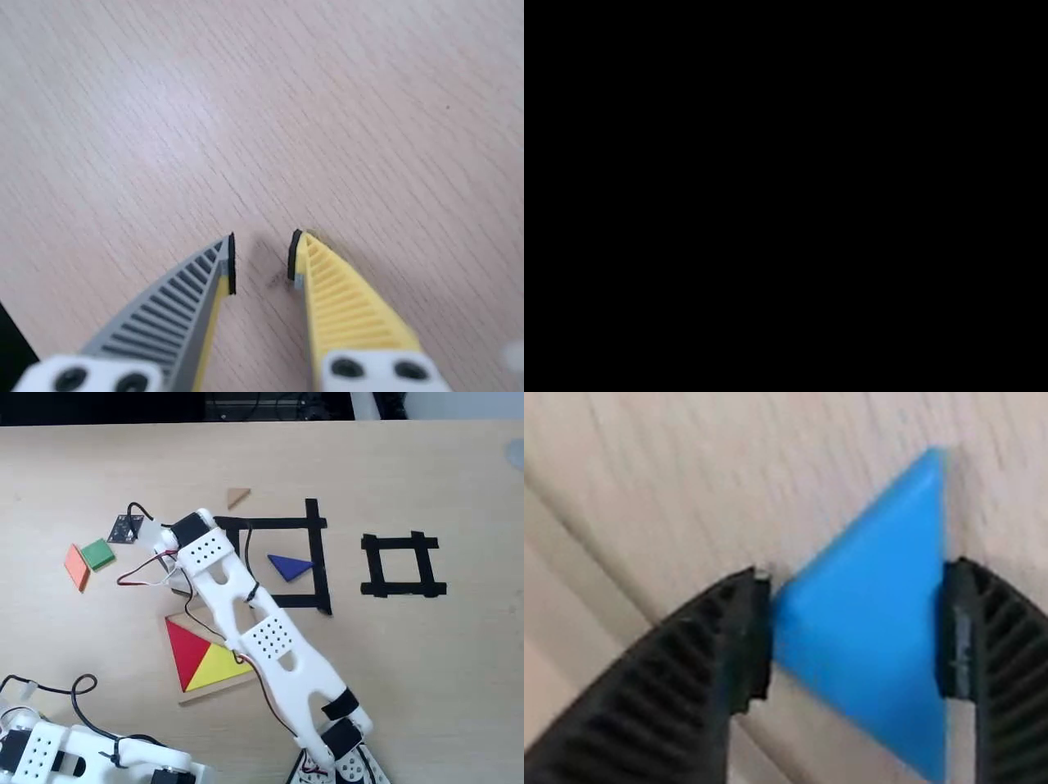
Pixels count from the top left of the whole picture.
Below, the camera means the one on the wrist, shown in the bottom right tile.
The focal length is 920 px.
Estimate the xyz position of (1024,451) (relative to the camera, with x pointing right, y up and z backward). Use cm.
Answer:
(3.2, 1.8, -11.9)

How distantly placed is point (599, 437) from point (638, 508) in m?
0.011

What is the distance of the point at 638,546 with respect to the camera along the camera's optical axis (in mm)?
128

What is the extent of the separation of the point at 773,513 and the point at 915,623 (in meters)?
0.024

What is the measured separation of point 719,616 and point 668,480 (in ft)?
0.067

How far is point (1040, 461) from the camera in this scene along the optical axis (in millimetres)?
119

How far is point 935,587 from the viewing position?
119 mm

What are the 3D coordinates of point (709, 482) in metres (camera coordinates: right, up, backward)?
(-0.010, 0.014, -0.123)

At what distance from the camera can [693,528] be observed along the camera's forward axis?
12.6cm

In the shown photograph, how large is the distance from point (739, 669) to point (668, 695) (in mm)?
11

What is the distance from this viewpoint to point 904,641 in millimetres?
122

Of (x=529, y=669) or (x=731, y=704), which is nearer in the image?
(x=731, y=704)

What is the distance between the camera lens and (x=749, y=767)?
0.141 metres

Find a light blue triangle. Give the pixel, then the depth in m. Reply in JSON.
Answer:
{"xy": [873, 621], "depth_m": 0.121}

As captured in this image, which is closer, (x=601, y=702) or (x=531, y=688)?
(x=601, y=702)

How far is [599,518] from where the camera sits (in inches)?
4.96

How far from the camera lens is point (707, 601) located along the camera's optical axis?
0.117 meters
